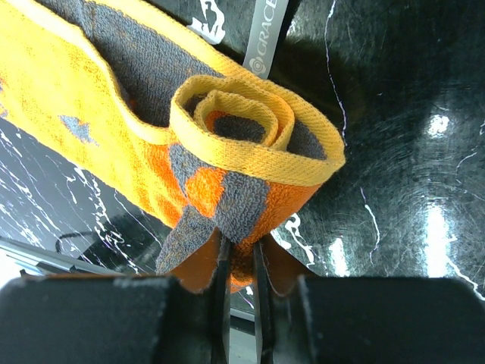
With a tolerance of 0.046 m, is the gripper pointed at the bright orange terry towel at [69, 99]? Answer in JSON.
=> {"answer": false}
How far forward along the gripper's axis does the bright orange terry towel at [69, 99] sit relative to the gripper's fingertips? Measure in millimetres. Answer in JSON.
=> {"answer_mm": 78}
